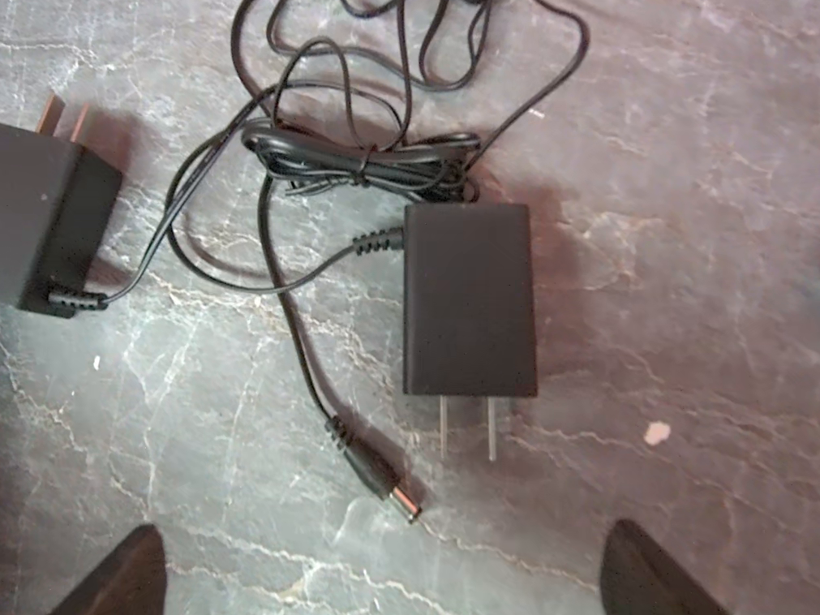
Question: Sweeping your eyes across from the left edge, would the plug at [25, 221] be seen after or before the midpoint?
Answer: Before.

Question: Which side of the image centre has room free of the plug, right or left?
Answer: Right.

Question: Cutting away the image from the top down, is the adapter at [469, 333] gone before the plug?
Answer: No.

